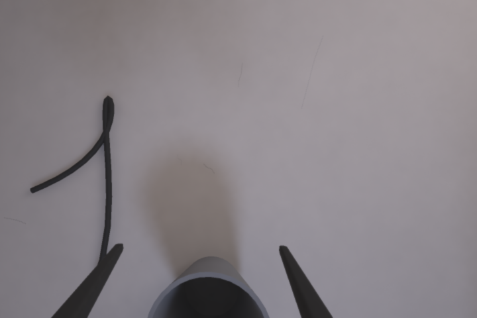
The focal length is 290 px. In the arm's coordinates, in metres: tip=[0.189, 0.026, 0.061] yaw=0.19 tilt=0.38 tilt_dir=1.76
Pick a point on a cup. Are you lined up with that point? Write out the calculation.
Cup: at (209, 293)
Where the gripper would land: (208, 222)
Error right in the image ≈ 0.001 m
Error up in the image ≈ -0.064 m
Image right, in the arm's axes = (cos(yaw), sin(yaw)) = (cos(0.19), sin(0.19)) = (0.982, 0.189)
Image up, in the arm's axes = (-sin(yaw), cos(yaw)) = (-0.189, 0.982)
Move = error right * image right + error up * image up = 0.001 * (0.982, 0.189) + (-0.064) * (-0.189, 0.982) = (0.013, -0.063) m
New position = tip + move = (0.189, 0.026) + (0.013, -0.063) = (0.202, -0.037) m
Length of the move = sqrt(0.013^2 + (-0.063)^2) = 0.064 m
Lined up (within 0.02 m)? 0.064 >= 0.02, so no
